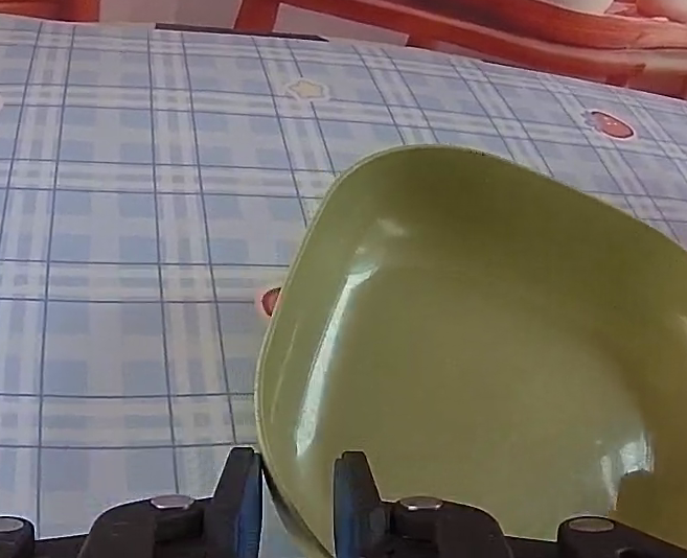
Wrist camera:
* **distance from camera to the spot at (56, 26):** 341 mm
* **distance from camera to the spot at (487, 407):** 210 mm
* **distance from camera to the spot at (585, 323):** 235 mm
* **distance from camera to the spot at (22, 433):** 191 mm
